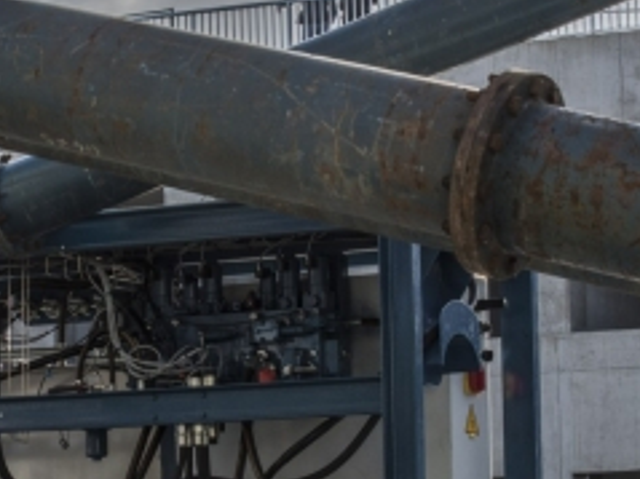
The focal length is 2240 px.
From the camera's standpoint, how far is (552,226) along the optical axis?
5.53m

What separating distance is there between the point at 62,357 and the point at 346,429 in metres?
1.90

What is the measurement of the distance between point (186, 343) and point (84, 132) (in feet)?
22.9

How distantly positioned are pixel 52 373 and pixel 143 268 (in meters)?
1.02

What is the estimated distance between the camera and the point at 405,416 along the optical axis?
39.9ft

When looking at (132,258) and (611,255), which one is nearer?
(611,255)

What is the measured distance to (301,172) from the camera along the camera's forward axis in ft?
19.2

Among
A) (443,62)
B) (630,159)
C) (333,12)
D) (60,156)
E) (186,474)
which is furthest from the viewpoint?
(333,12)

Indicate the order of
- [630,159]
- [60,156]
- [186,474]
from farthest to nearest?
1. [186,474]
2. [60,156]
3. [630,159]

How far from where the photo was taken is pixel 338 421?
13.0 meters

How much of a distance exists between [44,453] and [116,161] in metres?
7.91

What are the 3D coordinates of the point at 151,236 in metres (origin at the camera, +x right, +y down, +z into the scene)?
(-0.97, -0.02, 12.86)

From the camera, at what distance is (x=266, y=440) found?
13245mm

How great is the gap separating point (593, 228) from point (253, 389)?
698 cm

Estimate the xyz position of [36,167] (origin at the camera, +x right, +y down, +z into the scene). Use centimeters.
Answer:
(-150, -38, 1178)

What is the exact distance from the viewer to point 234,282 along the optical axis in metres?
13.8

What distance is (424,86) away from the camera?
228 inches

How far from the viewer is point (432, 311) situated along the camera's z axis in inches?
522

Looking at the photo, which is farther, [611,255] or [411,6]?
[411,6]

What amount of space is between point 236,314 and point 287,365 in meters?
0.47

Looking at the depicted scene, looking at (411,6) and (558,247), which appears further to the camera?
(411,6)

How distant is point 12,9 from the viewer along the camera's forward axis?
647 centimetres

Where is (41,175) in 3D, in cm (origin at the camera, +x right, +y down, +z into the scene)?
(-146, -34, 1172)
